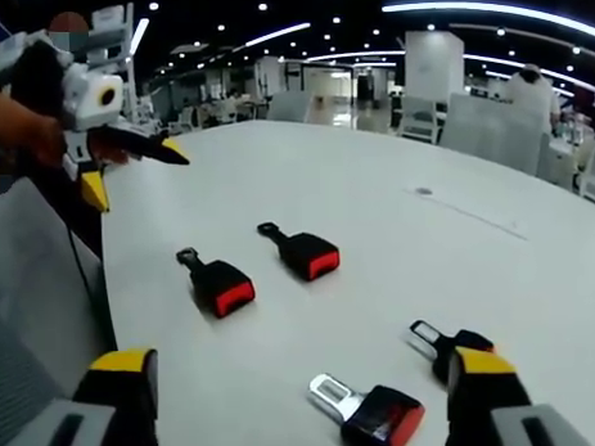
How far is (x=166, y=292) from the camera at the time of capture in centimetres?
29.2

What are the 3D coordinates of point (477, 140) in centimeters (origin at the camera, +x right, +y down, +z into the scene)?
(73.9, -34.5, 90.3)

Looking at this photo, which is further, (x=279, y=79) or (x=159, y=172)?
(x=279, y=79)

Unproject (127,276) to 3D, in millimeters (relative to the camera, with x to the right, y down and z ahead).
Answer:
(-234, 73, 317)

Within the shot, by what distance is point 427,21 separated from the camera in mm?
3451

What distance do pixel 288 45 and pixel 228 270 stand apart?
6.786 meters

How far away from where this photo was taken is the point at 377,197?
0.528 metres

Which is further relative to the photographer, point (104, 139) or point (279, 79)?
point (279, 79)

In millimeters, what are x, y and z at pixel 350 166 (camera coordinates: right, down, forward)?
(143, -154, 717)

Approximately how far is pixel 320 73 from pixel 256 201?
6.106 m

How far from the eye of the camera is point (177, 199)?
1.817 ft

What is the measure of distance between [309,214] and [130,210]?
0.394 meters

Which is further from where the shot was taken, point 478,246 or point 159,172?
point 159,172

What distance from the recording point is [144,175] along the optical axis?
2.521ft

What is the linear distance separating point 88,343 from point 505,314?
47.4cm

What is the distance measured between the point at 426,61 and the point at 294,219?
16.202ft

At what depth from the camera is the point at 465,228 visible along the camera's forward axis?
40.9 cm

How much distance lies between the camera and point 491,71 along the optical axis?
4229 mm

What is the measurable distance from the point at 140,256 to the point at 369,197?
1.408 feet

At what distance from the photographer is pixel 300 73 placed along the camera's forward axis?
18.440 ft

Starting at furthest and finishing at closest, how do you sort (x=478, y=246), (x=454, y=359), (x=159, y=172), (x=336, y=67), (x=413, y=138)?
(x=336, y=67) → (x=413, y=138) → (x=159, y=172) → (x=478, y=246) → (x=454, y=359)

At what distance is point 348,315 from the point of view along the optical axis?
0.851 ft

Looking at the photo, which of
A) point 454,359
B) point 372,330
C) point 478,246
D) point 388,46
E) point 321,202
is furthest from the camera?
point 388,46
